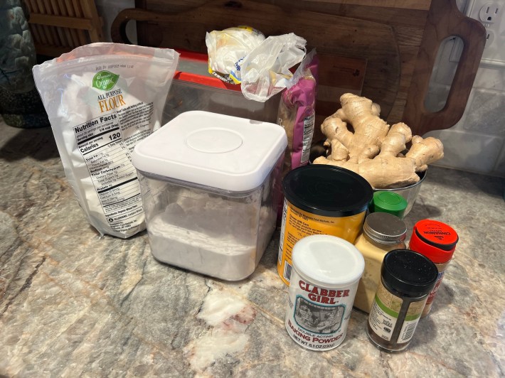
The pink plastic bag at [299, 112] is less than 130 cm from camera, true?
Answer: yep
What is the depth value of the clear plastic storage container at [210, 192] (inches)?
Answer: 23.2 in
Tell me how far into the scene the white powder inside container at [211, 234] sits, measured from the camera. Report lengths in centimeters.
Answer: 63.6 cm
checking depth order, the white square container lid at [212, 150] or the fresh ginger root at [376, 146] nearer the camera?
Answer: the white square container lid
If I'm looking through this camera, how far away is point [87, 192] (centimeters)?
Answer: 67.2 cm
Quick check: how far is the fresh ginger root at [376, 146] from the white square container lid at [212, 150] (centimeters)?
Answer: 22.5 cm
